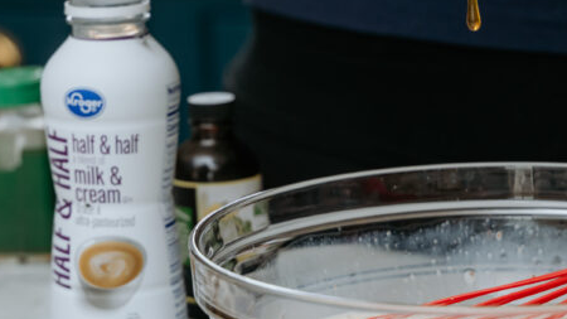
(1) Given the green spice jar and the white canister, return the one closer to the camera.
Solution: the white canister
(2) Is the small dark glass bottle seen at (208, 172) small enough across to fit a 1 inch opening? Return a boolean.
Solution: false
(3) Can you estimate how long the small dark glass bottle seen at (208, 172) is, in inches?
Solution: 4 inches
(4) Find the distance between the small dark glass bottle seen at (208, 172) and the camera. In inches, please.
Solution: 45 inches
